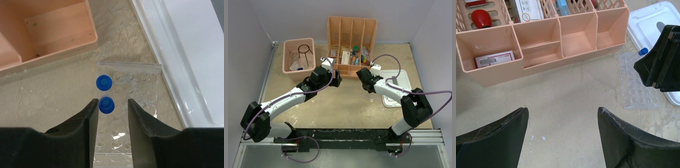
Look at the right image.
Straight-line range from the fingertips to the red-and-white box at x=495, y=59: 8.3 inches.
